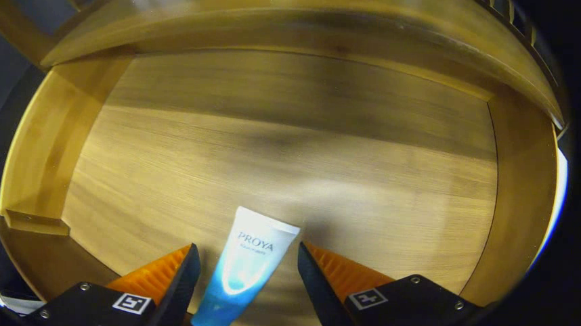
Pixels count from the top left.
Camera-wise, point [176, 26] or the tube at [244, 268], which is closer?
point [176, 26]

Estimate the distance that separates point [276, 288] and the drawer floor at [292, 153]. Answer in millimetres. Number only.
128

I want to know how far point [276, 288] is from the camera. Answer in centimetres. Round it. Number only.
15

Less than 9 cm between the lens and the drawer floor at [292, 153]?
No.

